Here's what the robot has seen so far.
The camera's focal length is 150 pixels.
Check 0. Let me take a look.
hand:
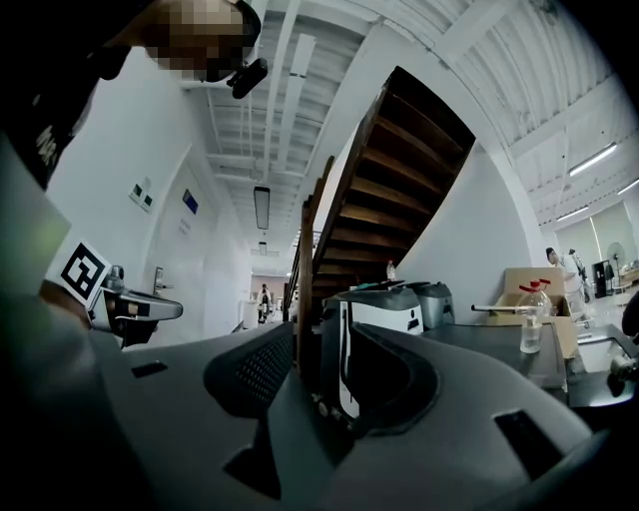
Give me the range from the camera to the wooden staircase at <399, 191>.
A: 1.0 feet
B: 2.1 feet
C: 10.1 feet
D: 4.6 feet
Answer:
D
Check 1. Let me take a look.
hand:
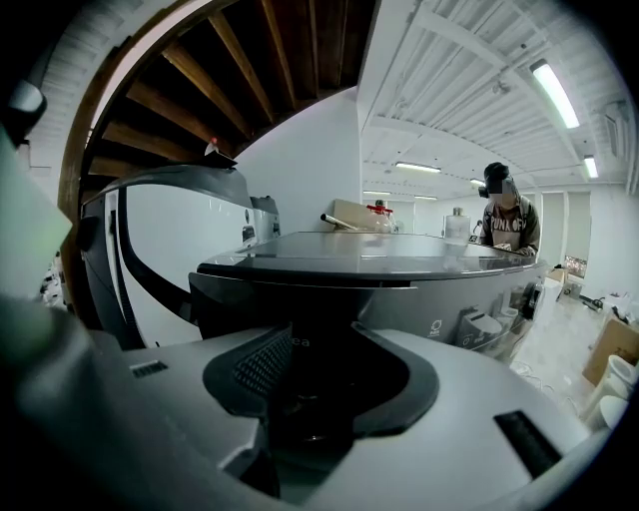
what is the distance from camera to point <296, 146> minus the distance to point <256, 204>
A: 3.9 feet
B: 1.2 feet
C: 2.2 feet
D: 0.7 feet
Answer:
B
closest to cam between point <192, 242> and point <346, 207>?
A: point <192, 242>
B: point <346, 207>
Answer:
A
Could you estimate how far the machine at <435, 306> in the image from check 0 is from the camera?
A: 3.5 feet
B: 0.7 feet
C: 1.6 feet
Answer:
A
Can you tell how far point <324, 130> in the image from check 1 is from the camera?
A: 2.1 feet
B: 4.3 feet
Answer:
B
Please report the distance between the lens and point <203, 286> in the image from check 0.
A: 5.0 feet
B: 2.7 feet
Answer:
A
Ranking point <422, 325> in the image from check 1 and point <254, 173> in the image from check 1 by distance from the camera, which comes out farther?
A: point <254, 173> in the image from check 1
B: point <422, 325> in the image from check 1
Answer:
A
